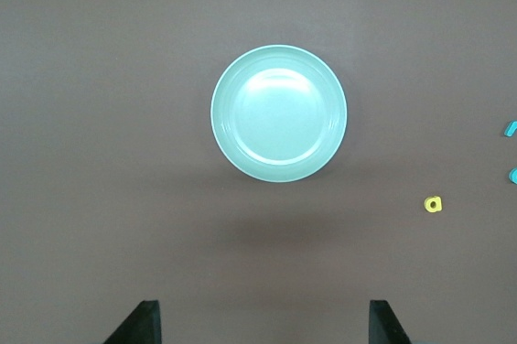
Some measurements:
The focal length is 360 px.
Question: Distance between end-effector fingertips and the green plate @ [278, 108]?
(A) 3.5 in
(B) 7.4 in
(C) 33.2 in
(D) 15.6 in
Answer: D

